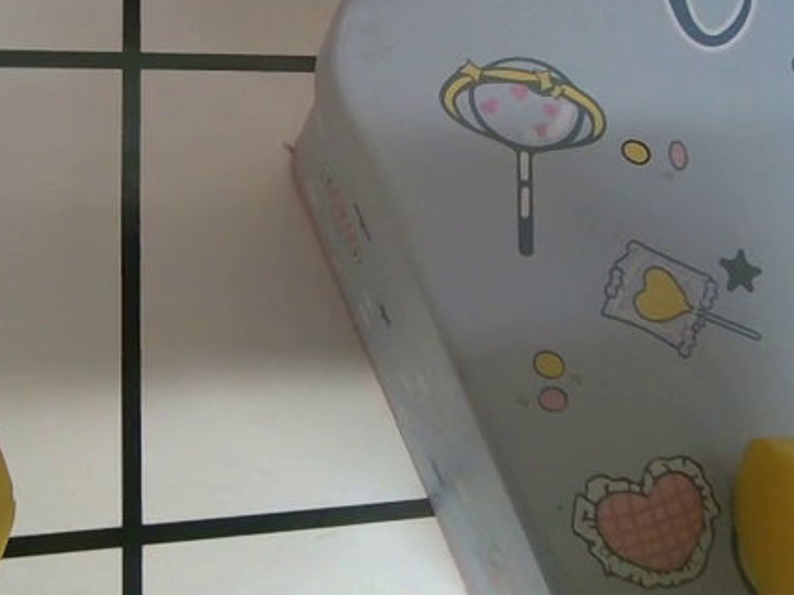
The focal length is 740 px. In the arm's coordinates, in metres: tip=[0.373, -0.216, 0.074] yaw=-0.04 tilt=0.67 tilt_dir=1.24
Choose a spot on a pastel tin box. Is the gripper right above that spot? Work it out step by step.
Pastel tin box: at (627, 155)
Spot straight below the gripper: (301, 419)
Gap right in the image ~ 0.032 m
Gap up in the image ~ 0.040 m
Image right, in the arm's axes = (cos(yaw), sin(yaw)) = (cos(-0.04), sin(-0.04)) = (0.999, -0.040)
Image up, in the arm's axes = (-sin(yaw), cos(yaw)) = (0.040, 0.999)
Move = gap right * image right + gap up * image up = 0.032 * (0.999, -0.040) + 0.040 * (0.040, 0.999) = (0.034, 0.039) m
Goal = tip + move = (0.373, -0.216) + (0.034, 0.039) = (0.407, -0.177) m
Distance to move = sqrt(0.034**2 + 0.039**2) = 0.052 m
Lined up (within 0.02 m)? 0.052 >= 0.02, so no
